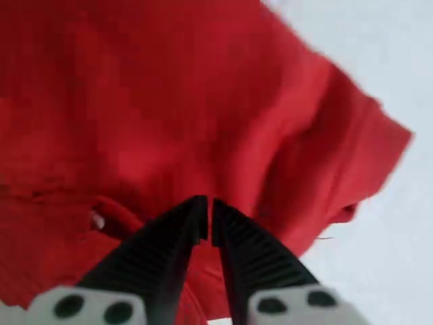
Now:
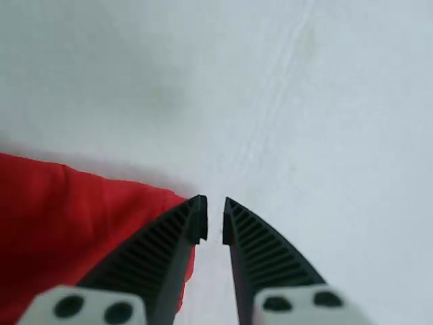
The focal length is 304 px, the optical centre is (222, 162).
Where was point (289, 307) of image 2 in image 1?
on the gripper
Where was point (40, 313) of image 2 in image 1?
on the gripper
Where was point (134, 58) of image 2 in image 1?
out of view
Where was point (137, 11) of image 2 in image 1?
out of view
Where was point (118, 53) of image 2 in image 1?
out of view
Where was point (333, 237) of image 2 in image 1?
out of view
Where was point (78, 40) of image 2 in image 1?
out of view
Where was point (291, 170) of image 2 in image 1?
out of view
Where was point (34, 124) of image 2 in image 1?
out of view
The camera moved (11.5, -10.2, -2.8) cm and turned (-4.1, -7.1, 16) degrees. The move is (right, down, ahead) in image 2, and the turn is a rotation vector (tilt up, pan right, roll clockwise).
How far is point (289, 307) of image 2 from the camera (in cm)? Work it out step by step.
Same point in image 1: it moves with the camera, so can't triangulate
Depth by eye: about 7.3 cm
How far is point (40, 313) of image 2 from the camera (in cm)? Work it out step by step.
Same point in image 1: it moves with the camera, so can't triangulate
Depth by eye: about 6.8 cm
